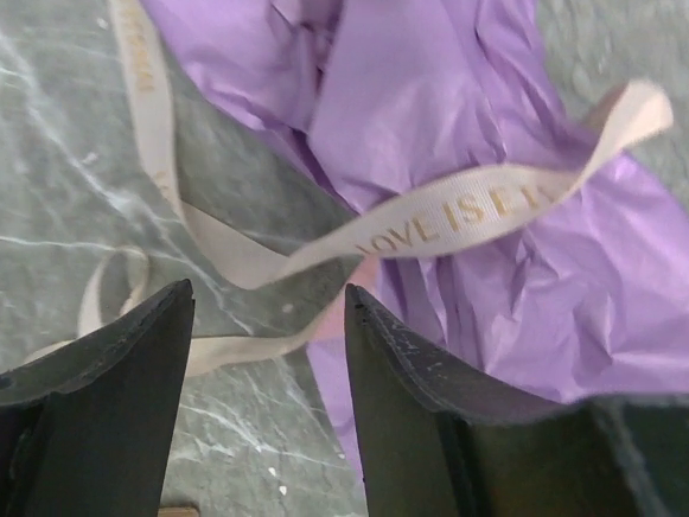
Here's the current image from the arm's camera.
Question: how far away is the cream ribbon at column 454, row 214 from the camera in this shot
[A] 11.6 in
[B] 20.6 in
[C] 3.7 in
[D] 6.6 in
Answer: [D]

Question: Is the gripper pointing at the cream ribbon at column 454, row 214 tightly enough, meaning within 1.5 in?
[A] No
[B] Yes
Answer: [A]

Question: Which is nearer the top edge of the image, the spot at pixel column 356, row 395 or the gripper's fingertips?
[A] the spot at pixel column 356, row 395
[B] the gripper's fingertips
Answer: [B]

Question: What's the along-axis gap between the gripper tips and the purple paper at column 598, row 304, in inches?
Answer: 0.3 in

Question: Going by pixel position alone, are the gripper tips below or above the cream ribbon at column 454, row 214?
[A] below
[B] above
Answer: [A]

